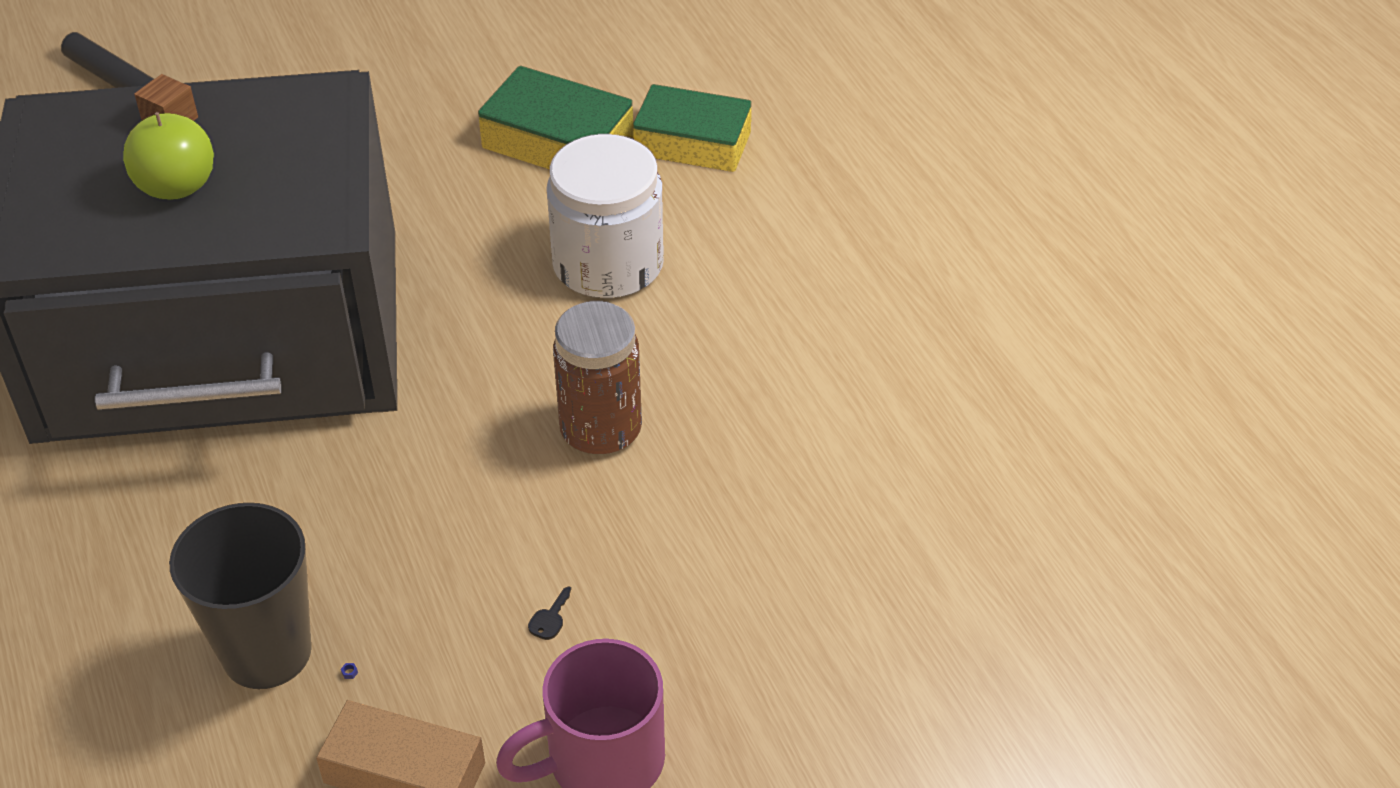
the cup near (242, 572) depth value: 122 cm
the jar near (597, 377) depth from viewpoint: 129 cm
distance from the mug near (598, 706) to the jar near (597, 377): 23 cm
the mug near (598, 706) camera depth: 120 cm
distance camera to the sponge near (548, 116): 156 cm
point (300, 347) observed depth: 131 cm
